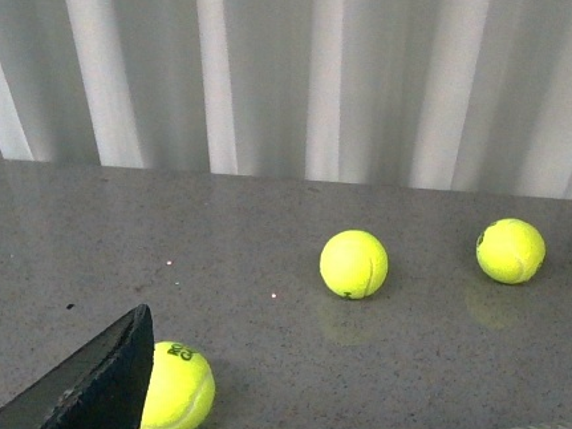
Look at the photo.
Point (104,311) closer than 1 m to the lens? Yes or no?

Yes.

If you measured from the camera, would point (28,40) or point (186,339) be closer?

From the camera's viewpoint, the closer of point (28,40) and point (186,339) is point (186,339).

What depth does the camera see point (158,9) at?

From where the picture was taken, point (158,9) is about 0.670 m away.

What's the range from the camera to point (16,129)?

Point (16,129) is at a depth of 0.752 m.

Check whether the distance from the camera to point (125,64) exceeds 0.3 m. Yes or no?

Yes.

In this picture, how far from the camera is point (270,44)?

Relative to the camera, point (270,44) sits at a depth of 0.676 m.

